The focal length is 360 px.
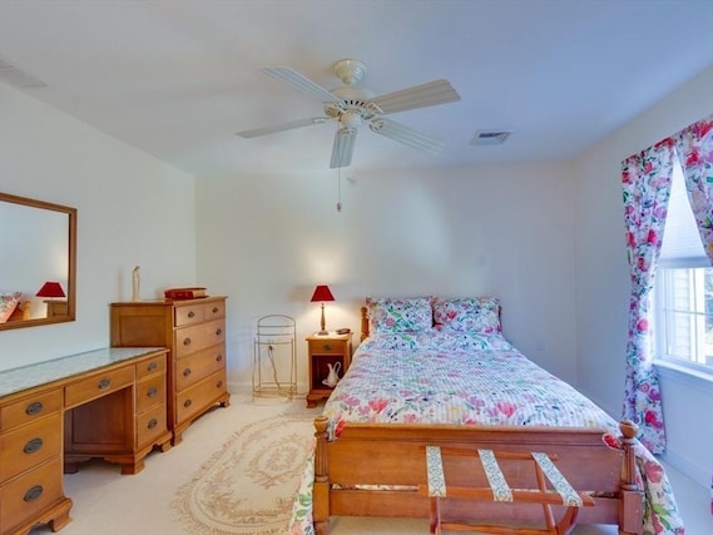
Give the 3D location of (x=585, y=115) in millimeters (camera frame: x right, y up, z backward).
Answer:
(1807, 1192, -2715)

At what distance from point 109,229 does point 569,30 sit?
3.58 m

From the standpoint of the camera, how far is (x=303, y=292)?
4.22 m

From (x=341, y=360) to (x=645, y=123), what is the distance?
11.3 ft

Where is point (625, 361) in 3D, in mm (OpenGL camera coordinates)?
(2274, -792, -2894)

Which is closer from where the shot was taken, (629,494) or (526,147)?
(629,494)

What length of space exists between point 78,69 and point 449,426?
9.54 feet

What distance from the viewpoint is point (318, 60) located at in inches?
79.4

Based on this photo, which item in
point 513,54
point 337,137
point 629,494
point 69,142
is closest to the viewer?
point 629,494

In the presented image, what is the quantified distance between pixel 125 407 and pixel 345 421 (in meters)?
1.76

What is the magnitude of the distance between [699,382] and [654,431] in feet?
1.78

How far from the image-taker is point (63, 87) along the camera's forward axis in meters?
2.36

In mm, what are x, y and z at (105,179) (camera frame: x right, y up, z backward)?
(-2114, 743, -3113)

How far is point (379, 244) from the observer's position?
13.5ft

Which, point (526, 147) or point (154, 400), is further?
point (526, 147)

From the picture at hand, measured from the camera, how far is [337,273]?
13.7ft

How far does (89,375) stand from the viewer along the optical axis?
2.29m

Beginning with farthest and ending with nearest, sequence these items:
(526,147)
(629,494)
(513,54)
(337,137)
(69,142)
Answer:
(526,147) → (69,142) → (337,137) → (513,54) → (629,494)

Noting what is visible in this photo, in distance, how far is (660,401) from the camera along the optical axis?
2.52 m

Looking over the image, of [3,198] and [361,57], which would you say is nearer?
[361,57]

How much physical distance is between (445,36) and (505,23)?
290 mm

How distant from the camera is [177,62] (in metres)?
2.05

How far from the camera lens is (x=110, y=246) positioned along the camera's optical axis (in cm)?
315
